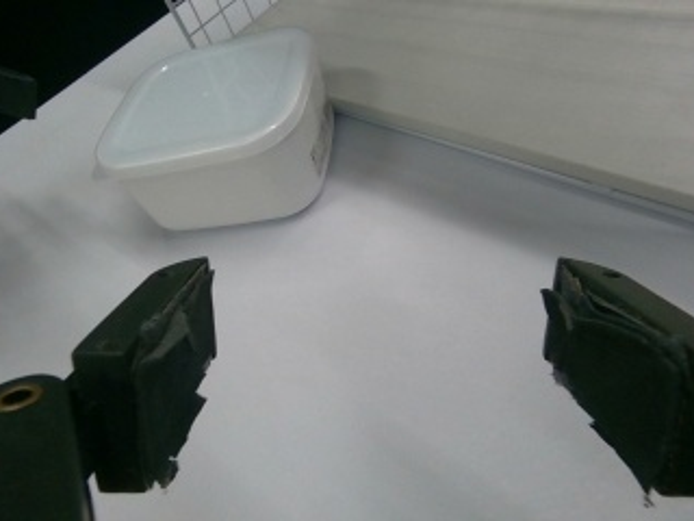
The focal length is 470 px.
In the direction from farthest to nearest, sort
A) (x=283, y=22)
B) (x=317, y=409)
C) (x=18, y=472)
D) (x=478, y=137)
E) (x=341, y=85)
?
(x=283, y=22) > (x=341, y=85) > (x=478, y=137) > (x=317, y=409) > (x=18, y=472)

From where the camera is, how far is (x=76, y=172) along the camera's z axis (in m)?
0.38

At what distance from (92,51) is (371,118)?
531mm

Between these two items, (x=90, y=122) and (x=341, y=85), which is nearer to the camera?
(x=341, y=85)

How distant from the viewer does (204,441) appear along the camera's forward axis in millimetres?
209

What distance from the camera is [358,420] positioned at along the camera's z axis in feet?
0.65

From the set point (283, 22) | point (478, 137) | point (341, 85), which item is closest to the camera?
point (478, 137)

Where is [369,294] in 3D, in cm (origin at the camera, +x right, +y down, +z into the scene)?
(1.1, 1.7, 23.3)

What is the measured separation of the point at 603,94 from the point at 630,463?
0.23 metres

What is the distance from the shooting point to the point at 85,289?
290 mm

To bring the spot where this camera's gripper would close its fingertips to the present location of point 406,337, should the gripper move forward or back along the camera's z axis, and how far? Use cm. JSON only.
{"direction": "forward", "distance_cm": 10.2}

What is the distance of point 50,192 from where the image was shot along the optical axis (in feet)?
1.21

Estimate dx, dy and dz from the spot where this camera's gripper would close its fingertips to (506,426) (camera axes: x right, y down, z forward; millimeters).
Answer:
(54, 57, 68)

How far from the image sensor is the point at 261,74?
0.26 meters

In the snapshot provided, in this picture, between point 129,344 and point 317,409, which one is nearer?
point 129,344

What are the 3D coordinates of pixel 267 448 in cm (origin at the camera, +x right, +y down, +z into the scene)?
(-3.4, 8.0, 20.0)

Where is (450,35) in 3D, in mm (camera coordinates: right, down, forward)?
(70, -153, 322)

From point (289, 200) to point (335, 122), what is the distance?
8.8cm

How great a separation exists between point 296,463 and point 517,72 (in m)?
0.24

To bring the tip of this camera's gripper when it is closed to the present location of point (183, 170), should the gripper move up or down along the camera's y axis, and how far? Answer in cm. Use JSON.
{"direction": "up", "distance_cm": 5.2}

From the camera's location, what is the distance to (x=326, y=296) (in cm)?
24.0

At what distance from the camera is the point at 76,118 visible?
1.424 ft

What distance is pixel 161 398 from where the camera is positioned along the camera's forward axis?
0.238 ft

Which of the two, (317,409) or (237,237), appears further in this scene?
(237,237)

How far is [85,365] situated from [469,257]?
7.55 inches

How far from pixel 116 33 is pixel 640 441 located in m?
0.74

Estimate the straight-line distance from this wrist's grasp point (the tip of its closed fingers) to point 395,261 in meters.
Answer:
0.13
